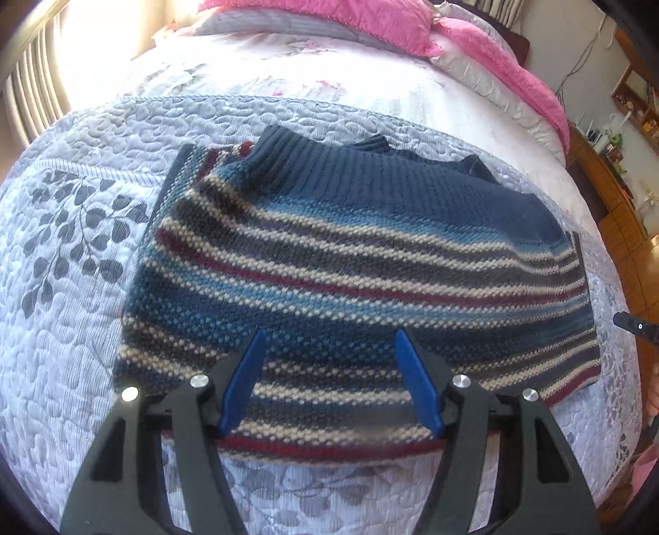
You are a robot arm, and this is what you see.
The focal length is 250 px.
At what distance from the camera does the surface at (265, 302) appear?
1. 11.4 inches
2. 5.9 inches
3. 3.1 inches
2
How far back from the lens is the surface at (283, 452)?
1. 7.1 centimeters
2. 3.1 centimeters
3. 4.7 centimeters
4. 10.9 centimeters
4
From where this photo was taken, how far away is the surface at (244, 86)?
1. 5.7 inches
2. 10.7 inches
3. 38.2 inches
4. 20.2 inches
2
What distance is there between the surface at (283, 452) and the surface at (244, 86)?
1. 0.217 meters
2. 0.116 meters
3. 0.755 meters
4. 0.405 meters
4
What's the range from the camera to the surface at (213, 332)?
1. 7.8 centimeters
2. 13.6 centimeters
2
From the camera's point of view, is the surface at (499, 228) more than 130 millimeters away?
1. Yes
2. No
1
